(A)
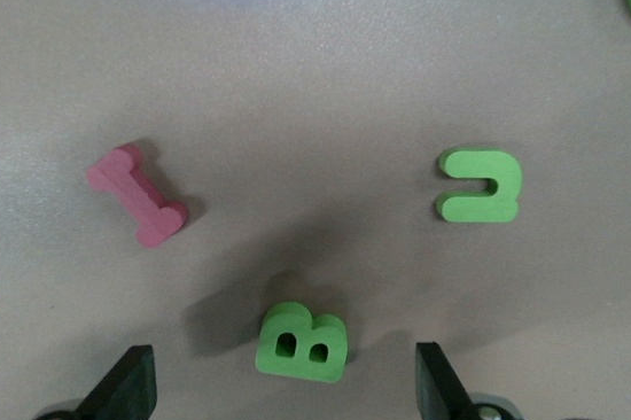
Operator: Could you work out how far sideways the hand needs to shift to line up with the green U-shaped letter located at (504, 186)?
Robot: right: 6.9cm
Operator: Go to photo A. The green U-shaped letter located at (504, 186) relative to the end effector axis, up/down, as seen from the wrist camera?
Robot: up: 6.4cm
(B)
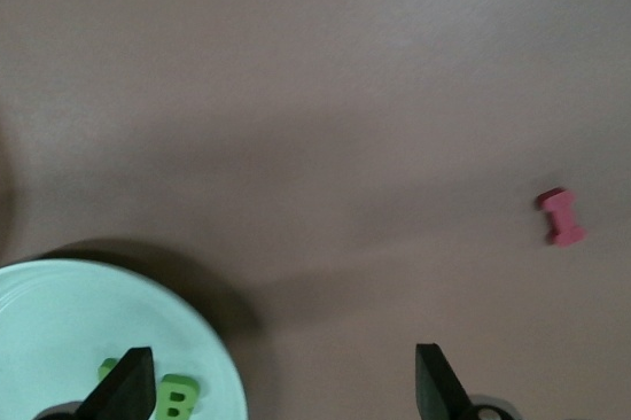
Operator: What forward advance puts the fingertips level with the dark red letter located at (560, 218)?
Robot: 8.9cm
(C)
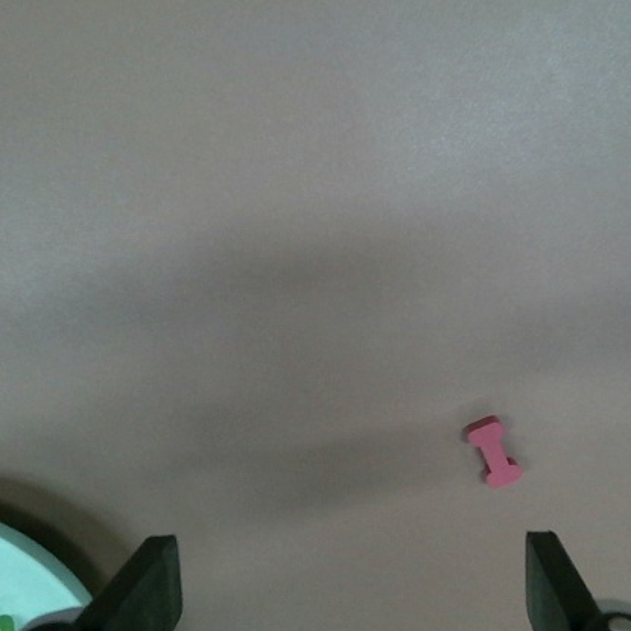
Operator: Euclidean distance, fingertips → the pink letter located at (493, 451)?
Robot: 12.5cm
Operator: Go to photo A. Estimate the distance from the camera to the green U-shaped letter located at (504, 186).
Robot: 13.7cm
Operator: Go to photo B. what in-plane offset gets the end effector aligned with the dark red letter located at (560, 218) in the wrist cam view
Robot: right: 15.0cm, then up: 3.3cm
